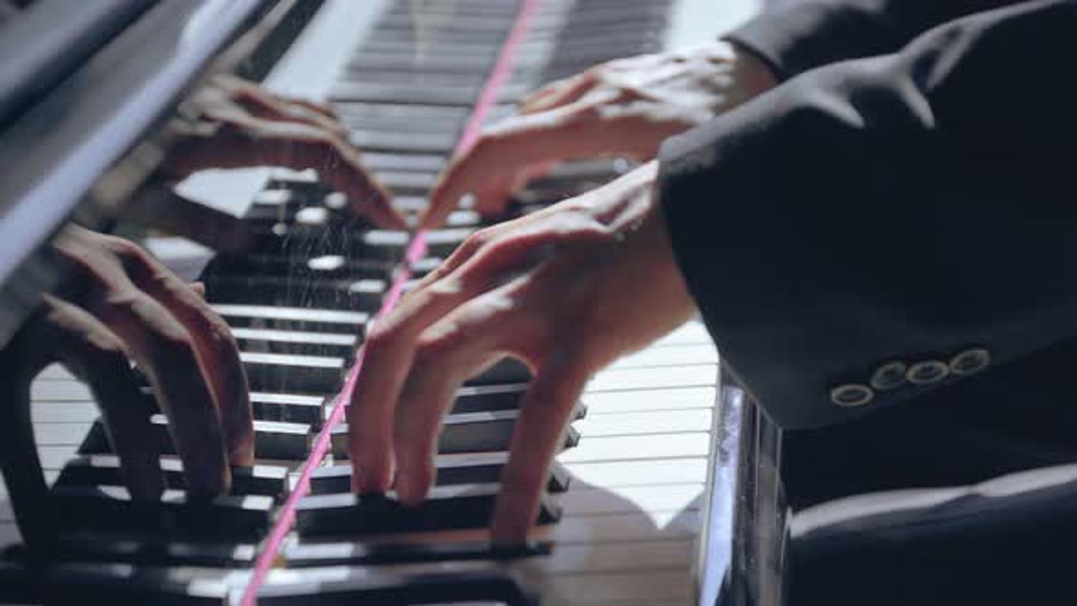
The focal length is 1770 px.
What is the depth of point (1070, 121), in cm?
60.2
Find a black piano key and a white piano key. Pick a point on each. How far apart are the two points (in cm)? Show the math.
Black piano key: pixel (402, 515), depth: about 58.9 cm
White piano key: pixel (616, 557), depth: about 58.5 cm
Offset across the image: about 7.2 cm
Depth offset = 58.9 - 58.5 = 0.4 cm
Total distance = sqrt(offset across the image^2 + depth offset^2) = sqrt(7.2^2 + 0.4^2) = 7.2 cm
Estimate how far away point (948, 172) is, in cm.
59.6
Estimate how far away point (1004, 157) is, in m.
0.603
